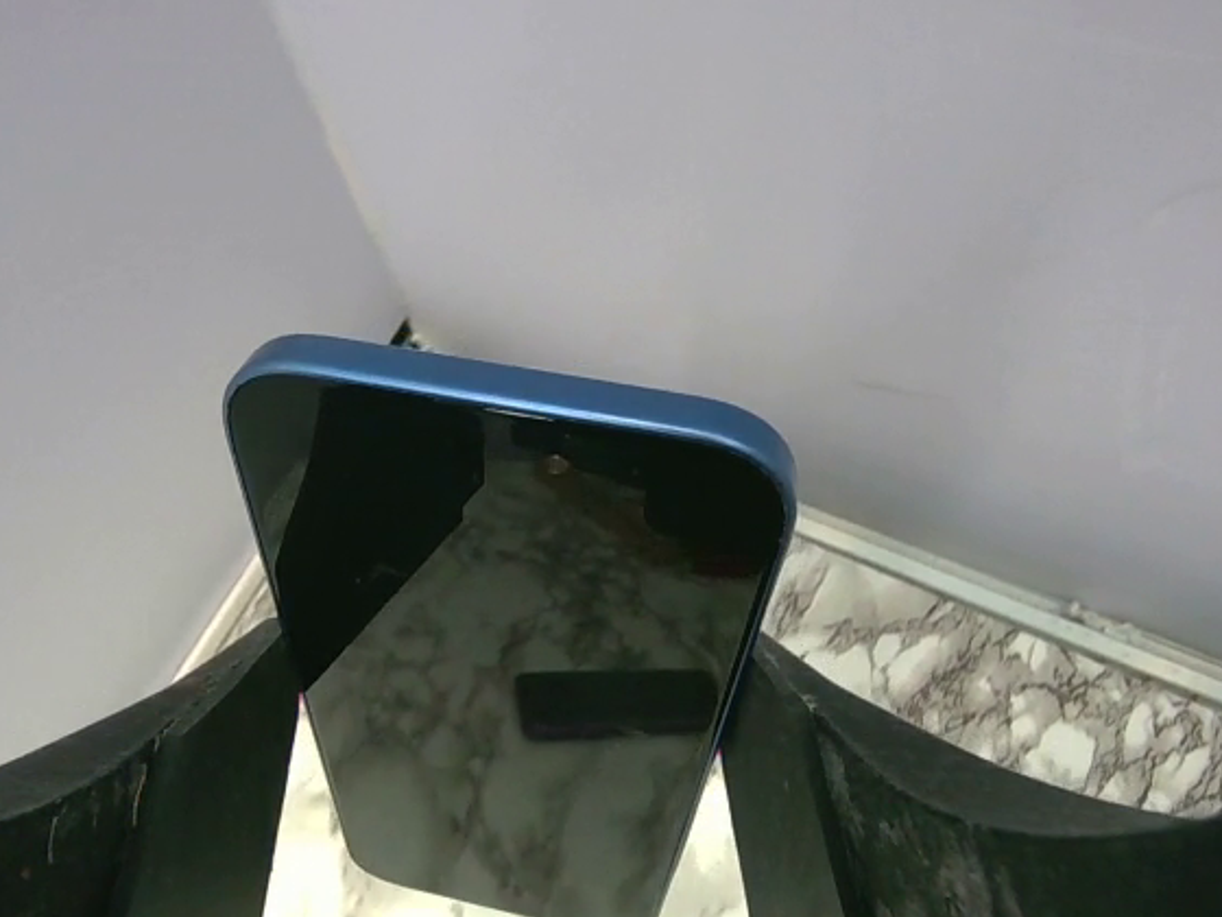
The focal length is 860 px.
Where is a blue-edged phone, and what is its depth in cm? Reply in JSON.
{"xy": [522, 562], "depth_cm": 11.4}
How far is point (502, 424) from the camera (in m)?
0.099
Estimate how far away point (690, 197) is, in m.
0.313
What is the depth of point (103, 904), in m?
0.078
